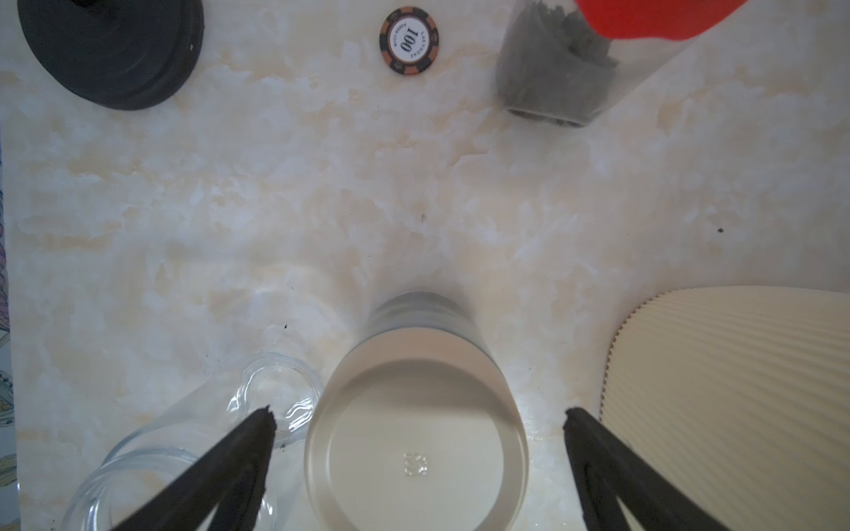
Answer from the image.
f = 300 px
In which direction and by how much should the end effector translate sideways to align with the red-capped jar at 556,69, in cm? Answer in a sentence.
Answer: The TCP must translate sideways to align with the red-capped jar at 556,69, by 5.9 centimetres right.
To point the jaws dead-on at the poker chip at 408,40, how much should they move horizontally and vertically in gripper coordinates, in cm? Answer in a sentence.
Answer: In the gripper's frame, pointing the fingers straight at the poker chip at 408,40 calls for a shift of 0.8 centimetres left and 12.0 centimetres up.
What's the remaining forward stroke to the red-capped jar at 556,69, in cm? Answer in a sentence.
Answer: The forward offset of the red-capped jar at 556,69 from the gripper's fingertips along the tool axis is 8.8 centimetres.
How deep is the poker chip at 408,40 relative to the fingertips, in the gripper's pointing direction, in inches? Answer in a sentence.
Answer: In the gripper's forward direction, the gap from the tips to the poker chip at 408,40 measures 7.0 inches.
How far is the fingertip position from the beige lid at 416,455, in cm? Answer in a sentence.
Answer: The separation between the fingertips and the beige lid at 416,455 measures 1.7 centimetres.
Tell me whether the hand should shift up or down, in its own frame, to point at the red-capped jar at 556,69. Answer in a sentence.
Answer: In gripper coordinates, pointing straight at the red-capped jar at 556,69 requires the gripper to move up.
